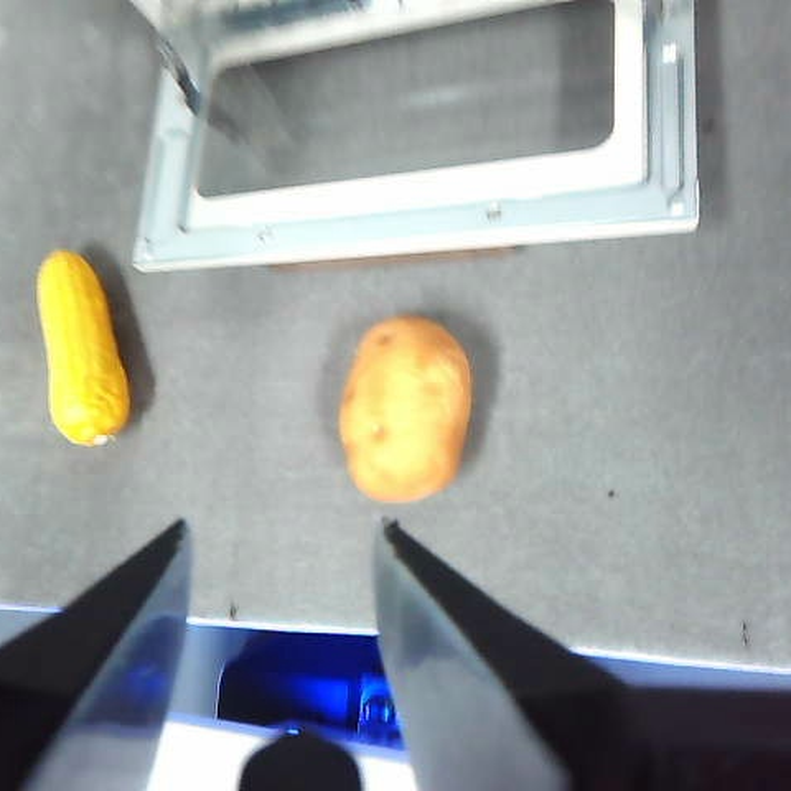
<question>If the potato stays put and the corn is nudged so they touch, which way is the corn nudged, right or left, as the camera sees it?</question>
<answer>right</answer>
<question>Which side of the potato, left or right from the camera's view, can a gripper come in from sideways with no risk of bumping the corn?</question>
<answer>right</answer>
